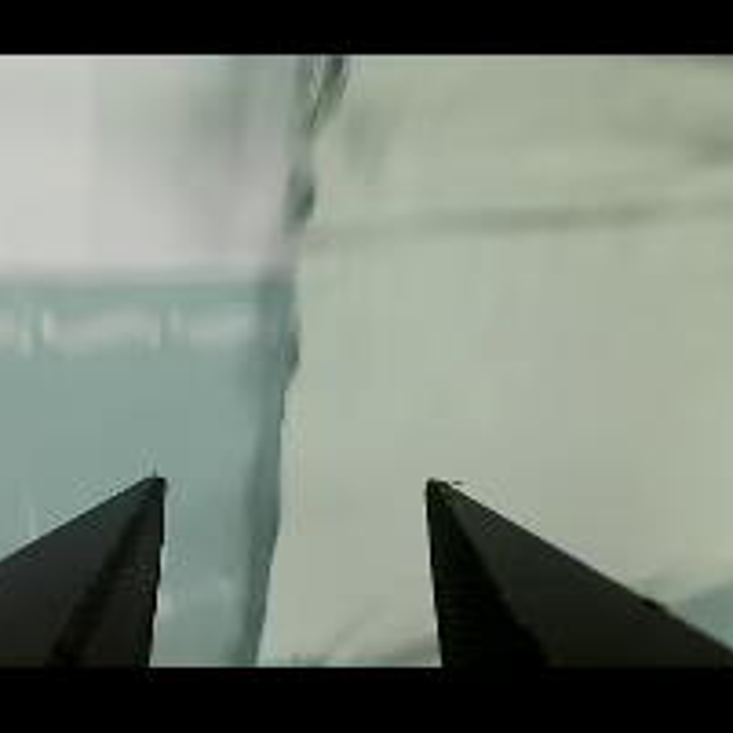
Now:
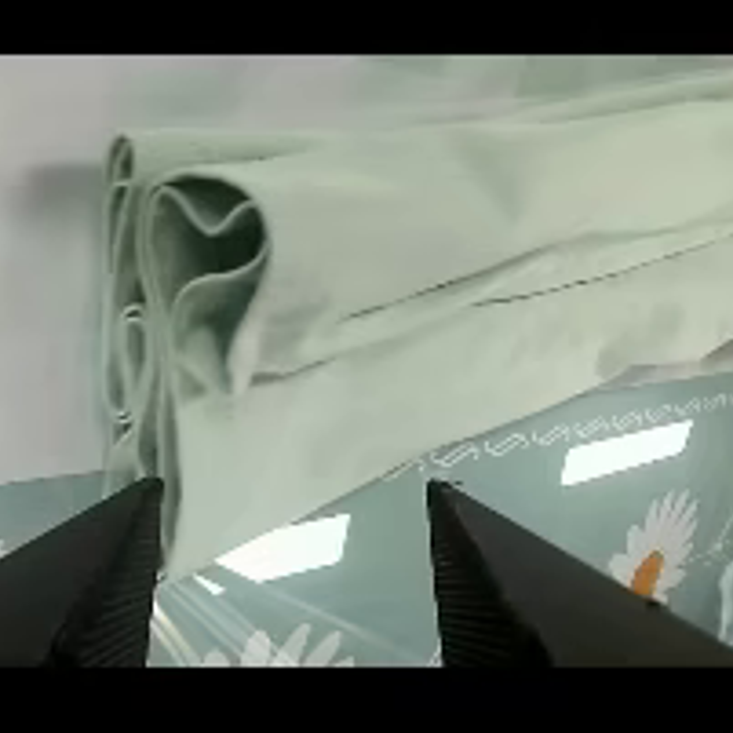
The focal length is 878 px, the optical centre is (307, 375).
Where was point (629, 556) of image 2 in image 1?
out of view
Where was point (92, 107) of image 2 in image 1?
out of view
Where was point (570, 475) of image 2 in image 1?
out of view
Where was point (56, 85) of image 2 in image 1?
out of view
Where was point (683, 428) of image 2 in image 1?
out of view
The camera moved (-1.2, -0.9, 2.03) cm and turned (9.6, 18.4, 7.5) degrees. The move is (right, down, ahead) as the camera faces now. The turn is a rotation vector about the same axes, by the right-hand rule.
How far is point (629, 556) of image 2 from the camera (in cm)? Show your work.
Same point in image 1: out of view, so can't triangulate
Depth by eye ≈ 47.8 cm
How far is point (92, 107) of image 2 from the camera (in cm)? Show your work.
Same point in image 1: out of view, so can't triangulate
Depth by eye ≈ 20.1 cm
